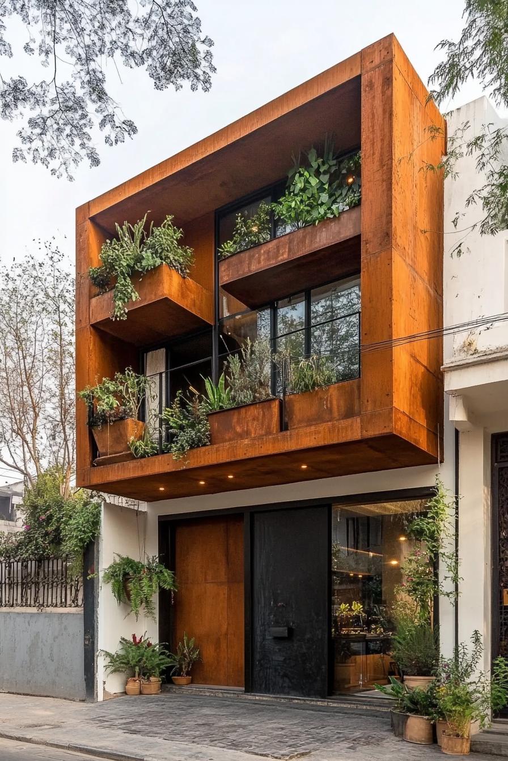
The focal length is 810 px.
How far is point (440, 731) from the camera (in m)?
9.922
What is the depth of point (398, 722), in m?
10.453
